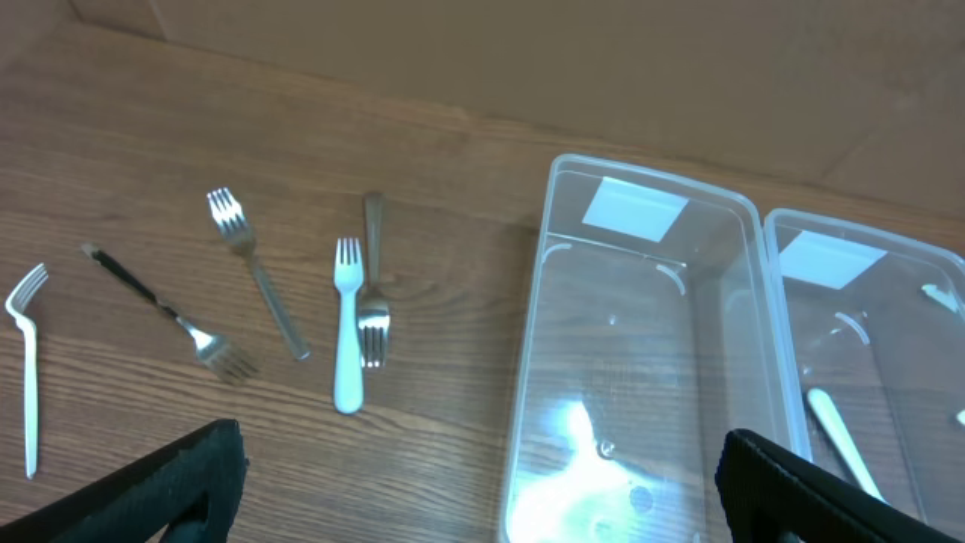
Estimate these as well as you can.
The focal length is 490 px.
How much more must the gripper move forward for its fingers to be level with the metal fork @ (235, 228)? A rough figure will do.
35cm
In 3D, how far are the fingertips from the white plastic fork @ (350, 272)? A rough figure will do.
37cm
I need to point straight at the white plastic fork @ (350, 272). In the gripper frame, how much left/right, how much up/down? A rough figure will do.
Left: 12cm / down: 12cm
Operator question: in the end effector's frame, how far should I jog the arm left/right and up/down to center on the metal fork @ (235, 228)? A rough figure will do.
Left: 23cm / down: 9cm
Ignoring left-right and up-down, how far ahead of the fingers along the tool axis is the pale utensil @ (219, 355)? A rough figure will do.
25cm
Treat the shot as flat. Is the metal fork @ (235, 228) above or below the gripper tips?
Above
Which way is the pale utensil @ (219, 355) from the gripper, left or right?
Left
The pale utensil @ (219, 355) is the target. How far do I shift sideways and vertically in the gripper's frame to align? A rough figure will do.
Left: 21cm / down: 16cm
